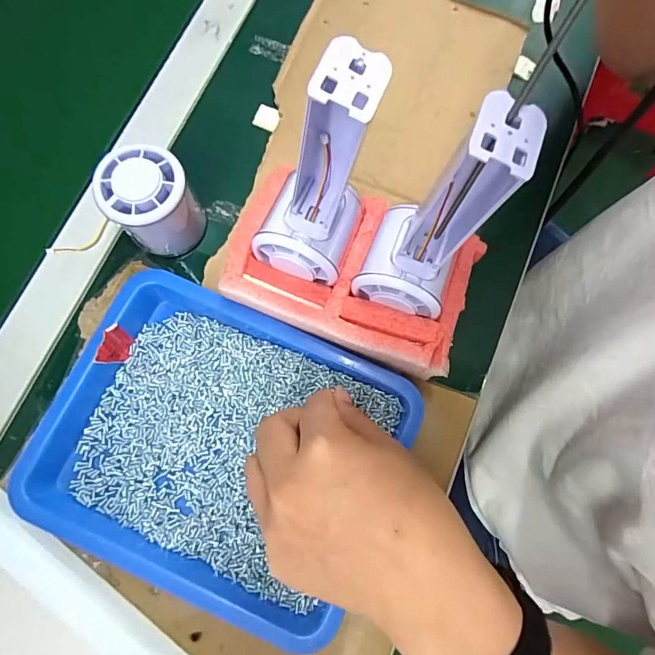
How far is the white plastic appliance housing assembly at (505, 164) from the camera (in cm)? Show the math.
Endpoints: (529, 103), (391, 308)
Actual span ≈ 12.4 cm
Span in pixels = √((529 − 391)² + (308 − 103)²) = 247 px
Focal length ≈ 430 px
Distance from the camera = focal length × actual span ÷ span in pixels = 430 × 12.4 ÷ 247 = 21.6 cm
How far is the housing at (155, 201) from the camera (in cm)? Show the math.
Endpoints: (120, 147), (175, 257)
Actual span ≈ 8.7 cm
Span in pixels = √((175 − 120)² + (257 − 147)²) = 123 px
Distance from the camera = focal length × actual span ÷ span in pixels = 430 × 8.7 ÷ 123 = 30.4 cm
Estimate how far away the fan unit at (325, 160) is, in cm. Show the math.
Endpoints: (369, 50), (290, 274)
Actual span ≈ 12.3 cm
Span in pixels = √((369 − 290)² + (274 − 50)²) = 238 px
Distance from the camera = focal length × actual span ÷ span in pixels = 430 × 12.3 ÷ 238 = 22.2 cm
